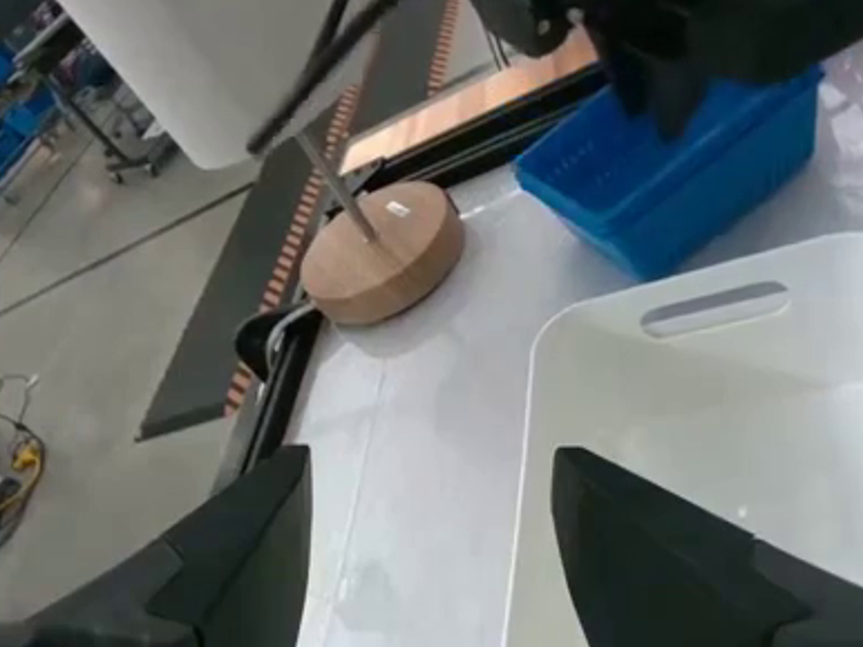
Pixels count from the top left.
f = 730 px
[request] In the direction the gripper is pointing, how far off is the basket @ (647, 195)? Report lengths in cm. Tell me briefly.
[reply] 30 cm in the pointing direction.
[request] What's the left-right separation from the fingertips to the basket @ (647, 195)? Report lengths in cm. Tell me briefly.
[reply] For the basket @ (647, 195): 14 cm right.
